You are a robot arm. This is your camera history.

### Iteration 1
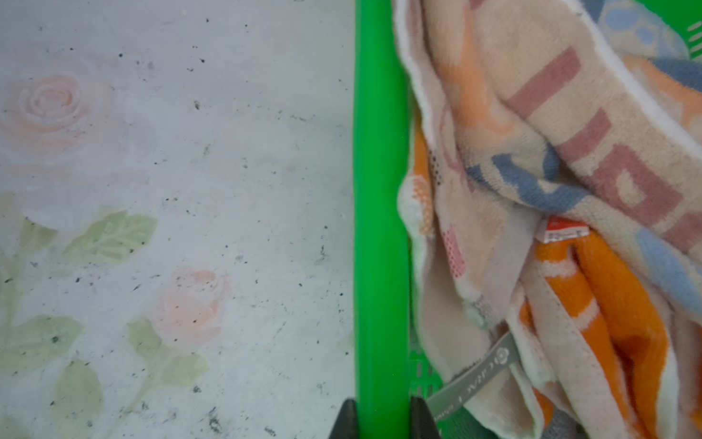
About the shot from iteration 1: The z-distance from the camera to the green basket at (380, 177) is 0.090 m.

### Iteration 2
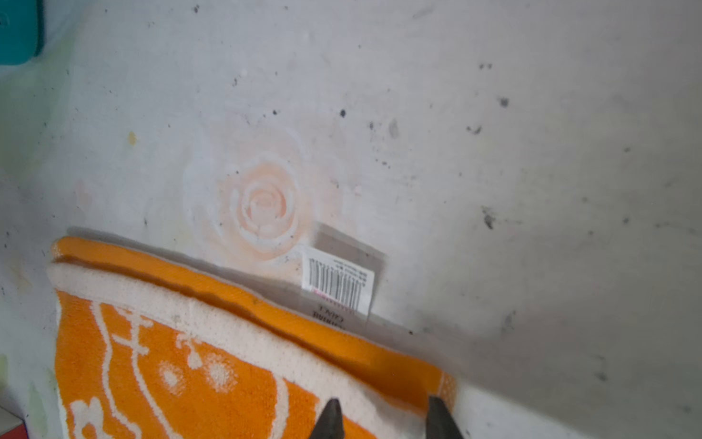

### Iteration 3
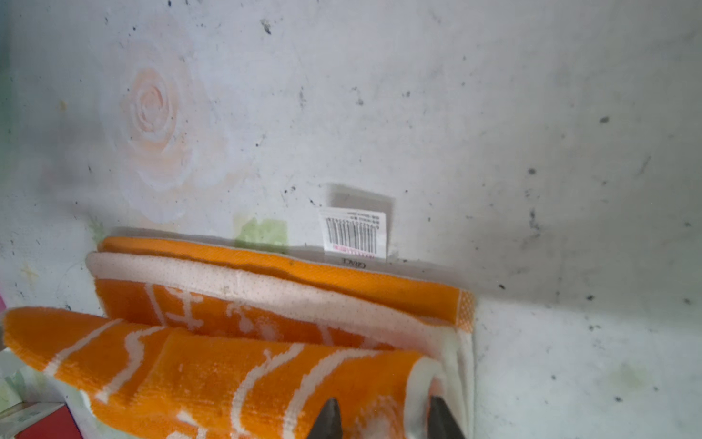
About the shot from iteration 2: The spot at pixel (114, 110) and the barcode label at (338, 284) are 0.145 m apart.
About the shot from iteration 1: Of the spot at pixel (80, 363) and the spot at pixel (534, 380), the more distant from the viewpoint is the spot at pixel (80, 363).
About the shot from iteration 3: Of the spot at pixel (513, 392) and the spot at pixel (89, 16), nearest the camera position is the spot at pixel (513, 392).
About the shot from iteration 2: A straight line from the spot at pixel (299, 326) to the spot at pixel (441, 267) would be 0.059 m long.
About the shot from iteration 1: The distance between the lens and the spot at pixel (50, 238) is 0.217 m.
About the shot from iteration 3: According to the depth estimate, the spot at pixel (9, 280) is 0.344 m from the camera.
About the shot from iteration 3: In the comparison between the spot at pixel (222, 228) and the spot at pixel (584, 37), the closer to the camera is the spot at pixel (584, 37).
